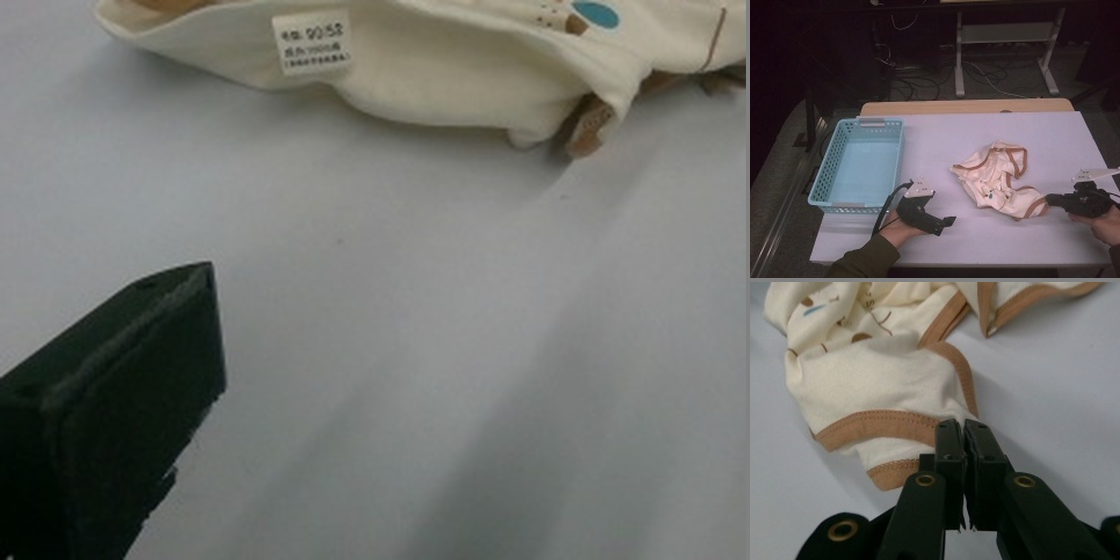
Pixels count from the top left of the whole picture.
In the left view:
Does the small white label at (x=313, y=43) stretch wider than 9 mm? yep
Work out how far the small white label at (x=313, y=43) is from the camera's viewpoint. Answer in a sentence. The picture puts the small white label at (x=313, y=43) at a depth of 165 mm.
